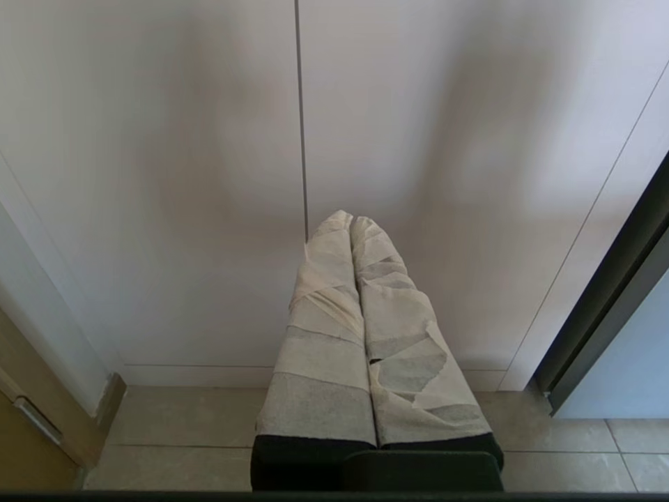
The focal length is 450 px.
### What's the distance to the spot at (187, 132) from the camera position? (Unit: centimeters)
Roughly 61.8 cm.

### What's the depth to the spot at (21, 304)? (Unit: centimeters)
Roughly 72.1 cm.

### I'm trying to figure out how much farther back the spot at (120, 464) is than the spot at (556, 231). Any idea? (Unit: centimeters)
Roughly 23.1 cm.

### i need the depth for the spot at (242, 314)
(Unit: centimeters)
Roughly 90.7 cm.

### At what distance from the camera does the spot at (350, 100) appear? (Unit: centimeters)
Roughly 59.8 cm.

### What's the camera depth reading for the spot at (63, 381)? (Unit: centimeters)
Roughly 83.9 cm.

